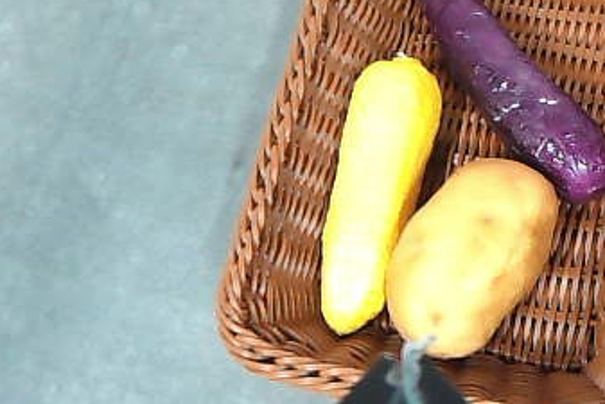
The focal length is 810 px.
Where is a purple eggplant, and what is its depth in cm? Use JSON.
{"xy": [548, 130], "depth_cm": 35.1}
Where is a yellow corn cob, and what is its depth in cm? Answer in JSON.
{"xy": [395, 101], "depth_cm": 36.9}
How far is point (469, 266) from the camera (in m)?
0.33
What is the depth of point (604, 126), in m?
0.39
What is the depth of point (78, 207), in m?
0.44
